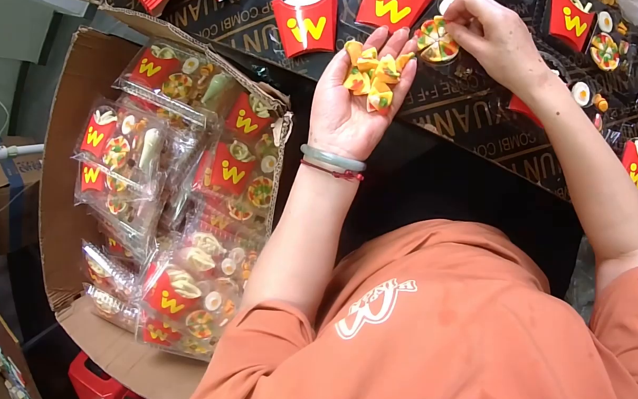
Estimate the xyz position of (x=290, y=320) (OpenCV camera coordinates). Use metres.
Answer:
(-0.031, 0.116, 0.297)

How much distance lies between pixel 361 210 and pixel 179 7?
458 mm

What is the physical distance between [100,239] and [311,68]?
2.326 feet

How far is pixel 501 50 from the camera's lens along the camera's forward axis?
24.7 centimetres

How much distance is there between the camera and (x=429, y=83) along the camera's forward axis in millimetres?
350

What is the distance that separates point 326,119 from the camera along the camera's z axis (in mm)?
305

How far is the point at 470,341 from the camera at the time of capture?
192mm

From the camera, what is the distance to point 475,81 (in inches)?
13.43

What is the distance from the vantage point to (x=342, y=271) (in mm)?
409

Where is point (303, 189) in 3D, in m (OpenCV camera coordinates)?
(-0.016, -0.009, 0.317)

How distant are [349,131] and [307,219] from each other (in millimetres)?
93

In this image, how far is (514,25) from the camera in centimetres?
23.3

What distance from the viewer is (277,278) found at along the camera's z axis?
1.079 feet

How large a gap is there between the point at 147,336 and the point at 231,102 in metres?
0.490

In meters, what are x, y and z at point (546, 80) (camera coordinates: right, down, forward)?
(0.208, -0.113, 0.232)

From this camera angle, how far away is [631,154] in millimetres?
289

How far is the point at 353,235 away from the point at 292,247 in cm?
27.4
